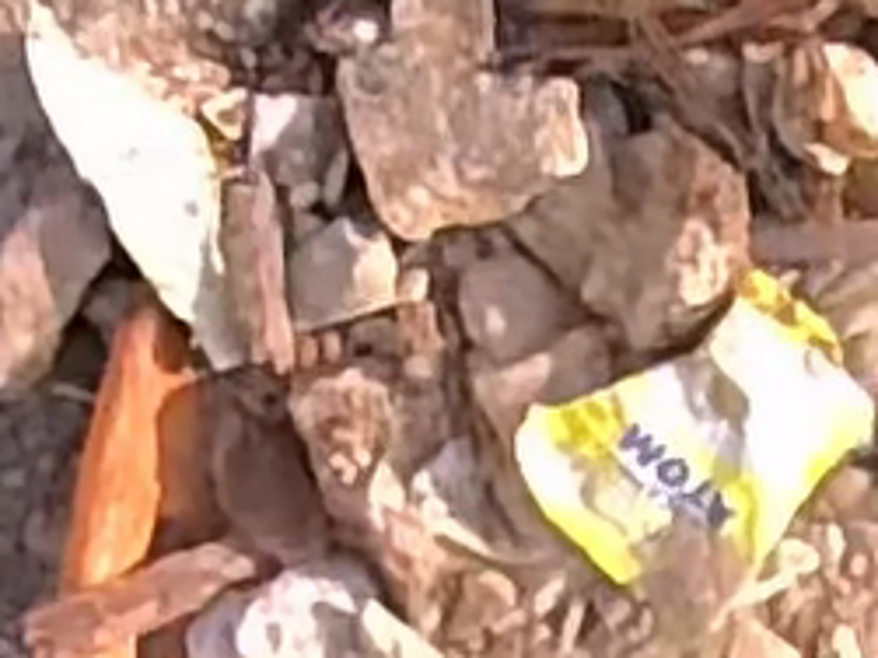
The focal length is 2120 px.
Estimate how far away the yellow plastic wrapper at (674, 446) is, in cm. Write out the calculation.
Edges: (542, 518), (836, 336)
True size ≈ 12.0 cm
Size in pixels = sqrt((836 - 542)^2 + (518 - 336)^2) = 346 px
Depth = focal length * true size / size in pixels = 2120 * 12.0 / 346 = 73.5 cm
